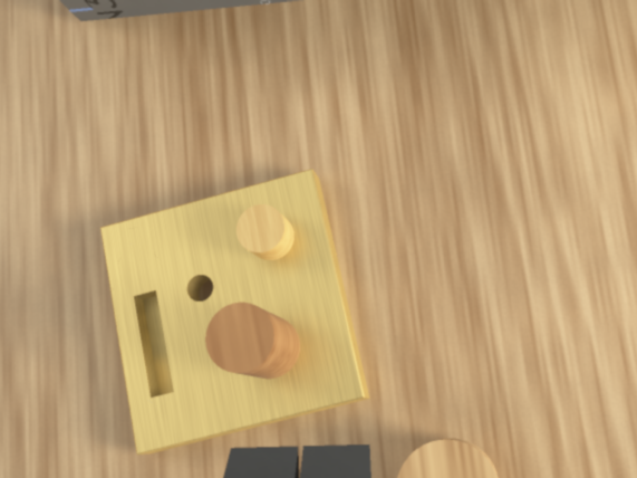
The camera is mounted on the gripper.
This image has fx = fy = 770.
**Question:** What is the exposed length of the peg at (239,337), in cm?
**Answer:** 3.2

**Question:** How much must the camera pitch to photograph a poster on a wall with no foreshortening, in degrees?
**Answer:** 72

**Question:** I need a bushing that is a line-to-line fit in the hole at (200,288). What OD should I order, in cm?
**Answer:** 1.0

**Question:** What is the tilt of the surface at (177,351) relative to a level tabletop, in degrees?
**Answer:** 0

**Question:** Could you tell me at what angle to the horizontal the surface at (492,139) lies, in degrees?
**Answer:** 0

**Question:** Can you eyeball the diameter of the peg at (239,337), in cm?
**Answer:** 2.1

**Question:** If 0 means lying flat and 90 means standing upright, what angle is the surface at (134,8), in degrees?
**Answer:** 90

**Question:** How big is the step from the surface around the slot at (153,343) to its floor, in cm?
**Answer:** 0.8

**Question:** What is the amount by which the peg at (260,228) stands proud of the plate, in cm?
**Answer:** 1.3

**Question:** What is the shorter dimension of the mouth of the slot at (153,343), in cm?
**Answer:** 0.8

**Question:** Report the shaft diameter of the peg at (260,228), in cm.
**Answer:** 1.6

